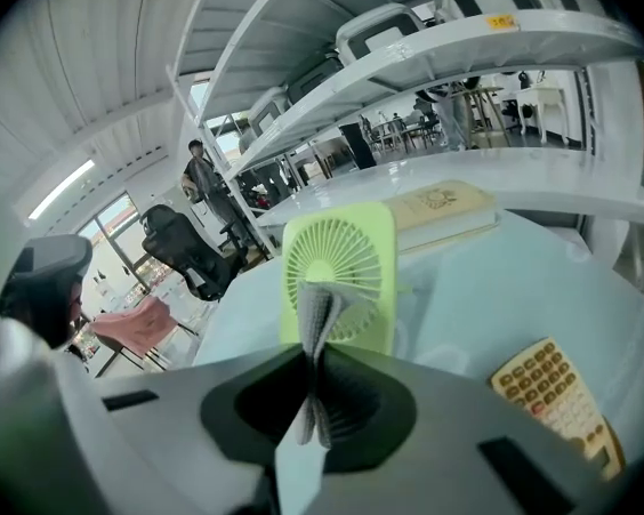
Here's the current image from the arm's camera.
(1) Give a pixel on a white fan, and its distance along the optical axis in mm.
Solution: Not in the image.
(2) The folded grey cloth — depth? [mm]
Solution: 97
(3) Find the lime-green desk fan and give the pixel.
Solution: (339, 270)
